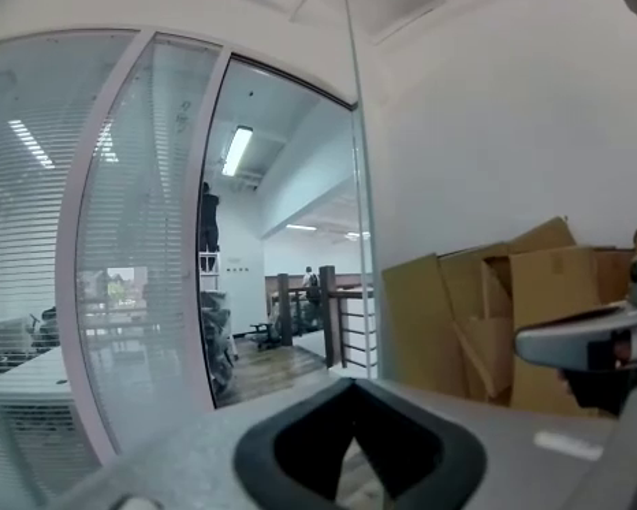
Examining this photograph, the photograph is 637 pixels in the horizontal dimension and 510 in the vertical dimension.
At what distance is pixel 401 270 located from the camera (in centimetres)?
95.0

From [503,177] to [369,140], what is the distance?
849 millimetres

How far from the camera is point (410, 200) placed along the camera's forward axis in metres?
1.181

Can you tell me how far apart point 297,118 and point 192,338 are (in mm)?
3303

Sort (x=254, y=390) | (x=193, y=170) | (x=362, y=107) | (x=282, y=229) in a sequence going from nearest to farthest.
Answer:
(x=193, y=170) < (x=362, y=107) < (x=254, y=390) < (x=282, y=229)

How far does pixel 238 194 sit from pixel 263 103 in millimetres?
1971

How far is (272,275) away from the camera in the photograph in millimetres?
4003

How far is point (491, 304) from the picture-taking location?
1.865 feet

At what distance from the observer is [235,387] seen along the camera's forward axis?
179.2 cm

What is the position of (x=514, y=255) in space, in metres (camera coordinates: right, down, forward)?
(0.674, -0.017, 0.531)

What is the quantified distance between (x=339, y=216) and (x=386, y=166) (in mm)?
2471

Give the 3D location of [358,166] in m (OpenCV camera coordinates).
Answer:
(0.237, -0.548, 1.202)

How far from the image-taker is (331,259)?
4.336m

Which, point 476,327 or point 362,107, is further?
point 362,107

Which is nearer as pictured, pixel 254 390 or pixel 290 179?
pixel 254 390

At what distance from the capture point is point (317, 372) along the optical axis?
213.5cm

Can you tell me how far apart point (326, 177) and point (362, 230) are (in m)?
1.506

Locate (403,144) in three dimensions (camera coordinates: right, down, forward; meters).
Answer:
(0.554, -0.758, 1.236)

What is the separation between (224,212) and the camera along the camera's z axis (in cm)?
391.2

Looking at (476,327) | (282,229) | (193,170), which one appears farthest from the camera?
(282,229)

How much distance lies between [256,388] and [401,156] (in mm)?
2381

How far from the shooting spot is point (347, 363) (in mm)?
1948
